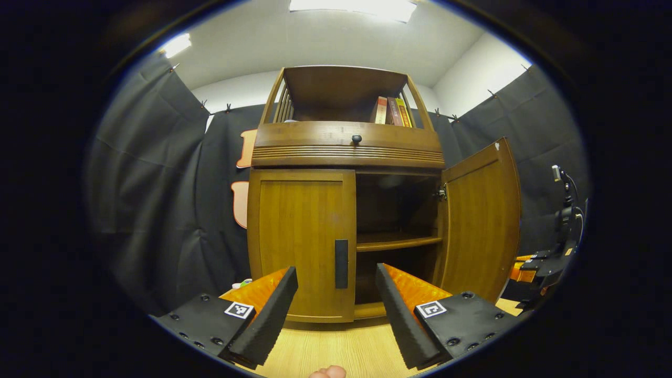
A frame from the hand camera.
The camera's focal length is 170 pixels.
Find the depth of the brown wooden double-door shoe cabinet located at 346,158. Use millimetres. Answer in a sentence.
Looking through the camera, the brown wooden double-door shoe cabinet located at 346,158 is about 432 mm away.

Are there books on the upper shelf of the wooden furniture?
Yes, several books are standing on the upper shelf.

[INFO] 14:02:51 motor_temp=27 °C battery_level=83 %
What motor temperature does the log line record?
The log line records a motor temperature of 27 °C.

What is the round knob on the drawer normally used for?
Pulling the drawer open.

From where the camera sits, does the surface at 421,177 lie nearer than the surface at 466,254?
No.

What's the range from the camera to the surface at 302,198? Use millimetres. Answer in a sentence.
The distance between the lens and the surface at 302,198 is 412 mm.

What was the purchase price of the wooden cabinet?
The photo cannot show that.

